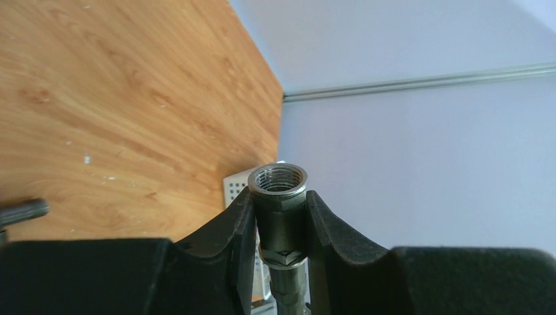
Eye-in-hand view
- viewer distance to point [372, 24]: 751 mm.
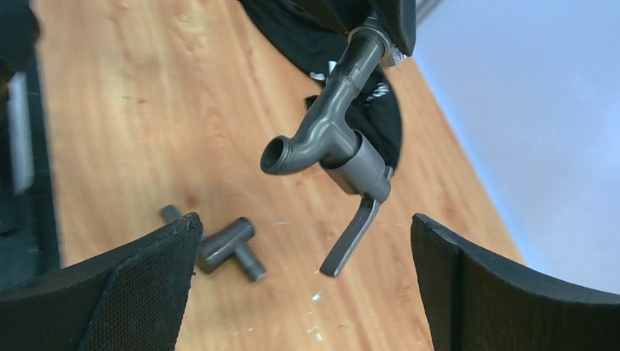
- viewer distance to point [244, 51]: 531 mm.
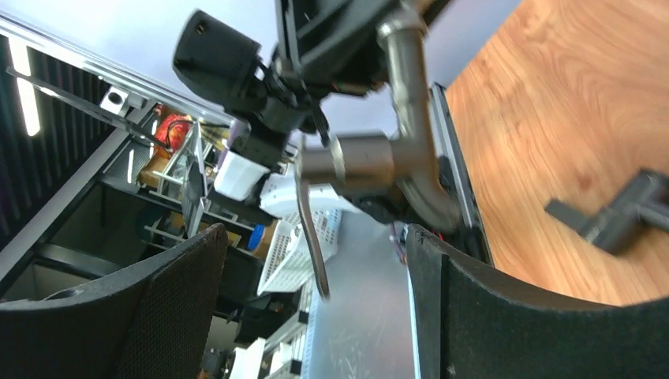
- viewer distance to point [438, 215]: 159 mm.
